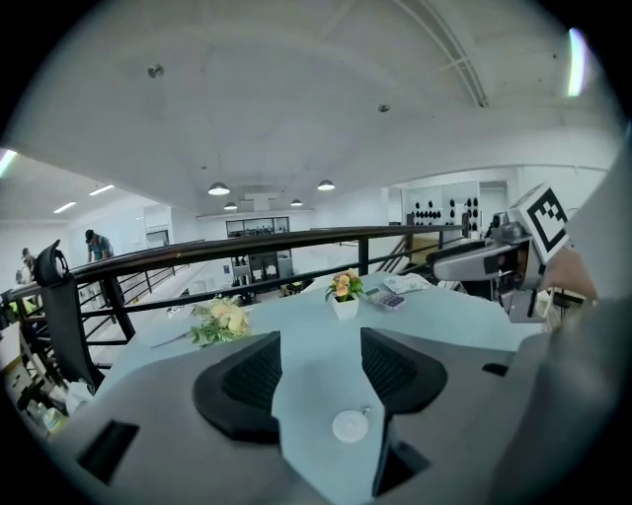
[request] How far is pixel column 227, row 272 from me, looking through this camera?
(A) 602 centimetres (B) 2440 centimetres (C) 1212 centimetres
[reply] (A)
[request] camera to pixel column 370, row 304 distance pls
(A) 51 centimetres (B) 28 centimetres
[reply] (A)
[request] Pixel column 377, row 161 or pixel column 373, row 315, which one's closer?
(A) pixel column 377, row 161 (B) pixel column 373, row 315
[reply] (B)
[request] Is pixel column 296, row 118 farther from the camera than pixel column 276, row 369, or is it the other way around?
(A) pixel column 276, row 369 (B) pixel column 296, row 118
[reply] (B)
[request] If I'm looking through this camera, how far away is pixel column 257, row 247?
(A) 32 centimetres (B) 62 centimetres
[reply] (B)
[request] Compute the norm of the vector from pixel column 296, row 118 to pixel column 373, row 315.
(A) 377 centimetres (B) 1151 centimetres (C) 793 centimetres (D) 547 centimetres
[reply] (A)
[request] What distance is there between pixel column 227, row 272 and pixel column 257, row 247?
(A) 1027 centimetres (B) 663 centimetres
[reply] (B)
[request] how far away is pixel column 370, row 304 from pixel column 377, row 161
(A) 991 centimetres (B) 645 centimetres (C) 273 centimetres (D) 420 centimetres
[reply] (D)
